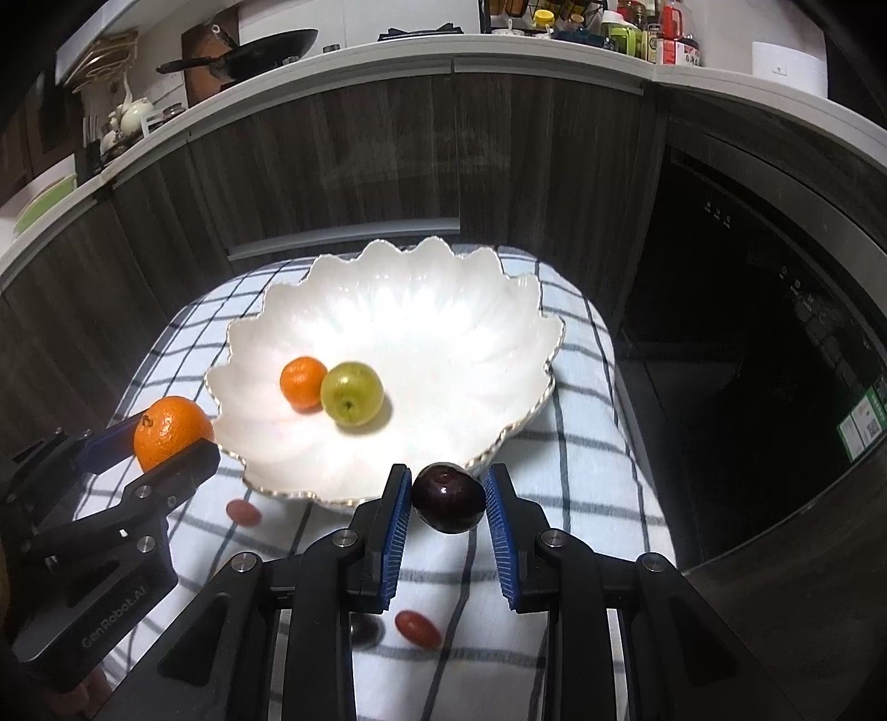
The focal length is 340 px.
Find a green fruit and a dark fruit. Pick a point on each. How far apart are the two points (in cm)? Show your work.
Green fruit: pixel (352, 394), depth ≈ 23.6 cm
Dark fruit: pixel (448, 499), depth ≈ 10.8 cm
Difference across the image ≈ 7.4 cm
Depth difference = 23.6 − 10.8 = 12.8 cm
Straight-line distance = √(difference across the image² + depth difference²) = √(7.4² + 12.8²) = 14.8 cm
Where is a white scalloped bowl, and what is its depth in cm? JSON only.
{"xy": [460, 344], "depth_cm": 31.6}
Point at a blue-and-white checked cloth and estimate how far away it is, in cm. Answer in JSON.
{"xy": [571, 461], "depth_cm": 22.9}
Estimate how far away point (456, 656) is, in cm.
15.0
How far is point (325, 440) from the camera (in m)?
0.255
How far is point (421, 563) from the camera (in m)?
0.194
